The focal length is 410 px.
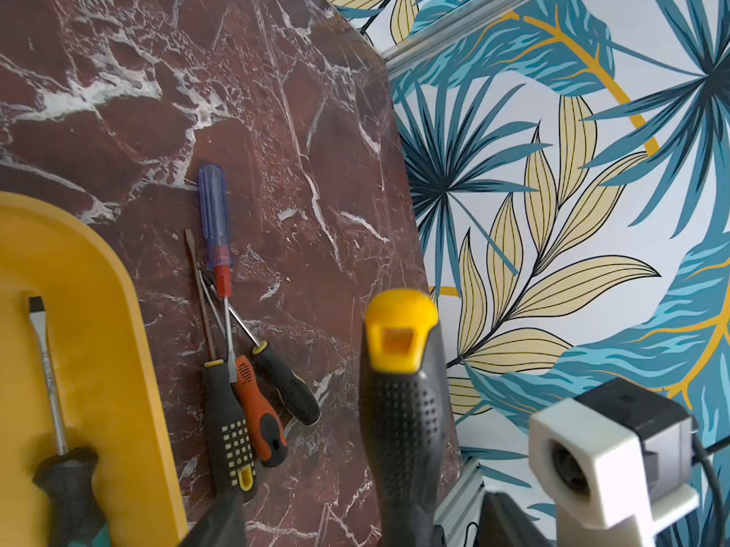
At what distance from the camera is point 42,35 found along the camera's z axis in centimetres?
25.6

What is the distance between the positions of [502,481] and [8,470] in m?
0.721

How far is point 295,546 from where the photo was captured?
34.1 cm

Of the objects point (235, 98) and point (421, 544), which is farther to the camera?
point (235, 98)

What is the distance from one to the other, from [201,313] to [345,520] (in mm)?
245

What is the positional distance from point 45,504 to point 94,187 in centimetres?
17.2

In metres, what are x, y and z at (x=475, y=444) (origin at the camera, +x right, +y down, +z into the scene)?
(0.201, 0.292, 0.749)

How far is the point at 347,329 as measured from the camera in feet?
1.577

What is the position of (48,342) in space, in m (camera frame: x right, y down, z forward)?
(-0.165, 0.034, 0.212)

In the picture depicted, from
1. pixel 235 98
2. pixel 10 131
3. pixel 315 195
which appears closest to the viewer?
pixel 10 131

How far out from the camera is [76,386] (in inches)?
8.52

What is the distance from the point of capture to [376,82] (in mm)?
732

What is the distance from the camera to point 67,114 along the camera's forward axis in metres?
0.260

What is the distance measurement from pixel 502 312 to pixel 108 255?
2.132 ft

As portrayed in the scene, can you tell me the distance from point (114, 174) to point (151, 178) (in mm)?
27

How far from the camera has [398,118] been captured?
847 mm

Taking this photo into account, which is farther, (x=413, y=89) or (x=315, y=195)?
(x=413, y=89)

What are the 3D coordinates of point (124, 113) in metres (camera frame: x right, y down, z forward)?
(-0.172, -0.107, 0.293)

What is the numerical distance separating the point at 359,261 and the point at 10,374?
38.3 cm

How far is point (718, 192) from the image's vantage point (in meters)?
0.580

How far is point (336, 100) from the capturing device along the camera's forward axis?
1.918 ft

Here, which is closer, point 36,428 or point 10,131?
point 36,428

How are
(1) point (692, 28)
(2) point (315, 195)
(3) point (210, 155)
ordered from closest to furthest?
(3) point (210, 155) < (2) point (315, 195) < (1) point (692, 28)
